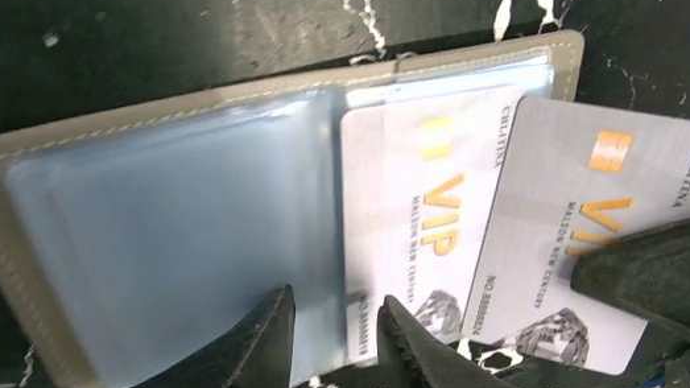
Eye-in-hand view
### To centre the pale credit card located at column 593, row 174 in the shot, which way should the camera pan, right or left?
Right

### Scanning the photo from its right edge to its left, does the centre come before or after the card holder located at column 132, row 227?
Before

